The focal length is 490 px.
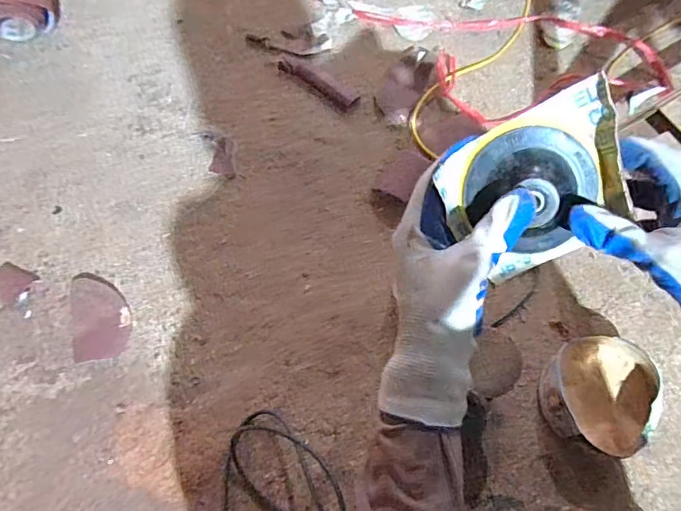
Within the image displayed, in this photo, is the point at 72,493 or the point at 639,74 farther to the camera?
the point at 639,74

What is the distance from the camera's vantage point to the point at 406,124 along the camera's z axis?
2.808 feet

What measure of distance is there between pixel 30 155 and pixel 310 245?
512 mm

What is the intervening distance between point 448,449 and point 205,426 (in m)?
0.456

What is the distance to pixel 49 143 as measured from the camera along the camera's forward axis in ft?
3.003

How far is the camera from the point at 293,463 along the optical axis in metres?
0.650

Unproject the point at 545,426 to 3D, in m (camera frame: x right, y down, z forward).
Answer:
(0.284, 0.236, 0.638)

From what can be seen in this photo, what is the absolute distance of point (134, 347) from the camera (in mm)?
739

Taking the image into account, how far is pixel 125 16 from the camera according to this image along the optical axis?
99.8cm

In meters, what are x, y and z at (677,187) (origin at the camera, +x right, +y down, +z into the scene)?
(0.206, -0.041, 0.282)

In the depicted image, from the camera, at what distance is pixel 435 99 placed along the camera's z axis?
882 mm

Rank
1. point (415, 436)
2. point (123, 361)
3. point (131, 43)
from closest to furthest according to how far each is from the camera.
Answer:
1. point (415, 436)
2. point (123, 361)
3. point (131, 43)

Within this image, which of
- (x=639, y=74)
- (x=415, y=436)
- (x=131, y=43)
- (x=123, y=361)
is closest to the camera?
(x=415, y=436)

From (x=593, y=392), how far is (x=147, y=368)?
2.069 ft

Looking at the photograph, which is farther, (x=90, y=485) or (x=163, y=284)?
(x=163, y=284)

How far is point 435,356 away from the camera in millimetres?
305

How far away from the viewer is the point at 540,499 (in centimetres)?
60.2

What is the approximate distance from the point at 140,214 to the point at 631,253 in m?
0.739

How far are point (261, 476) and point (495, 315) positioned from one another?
39.8 centimetres

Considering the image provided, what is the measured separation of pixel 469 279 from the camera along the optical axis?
0.989ft

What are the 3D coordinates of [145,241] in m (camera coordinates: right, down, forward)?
(-0.297, -0.019, 0.810)

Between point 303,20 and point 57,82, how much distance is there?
45.4 cm

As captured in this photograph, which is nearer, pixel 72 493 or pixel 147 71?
pixel 72 493
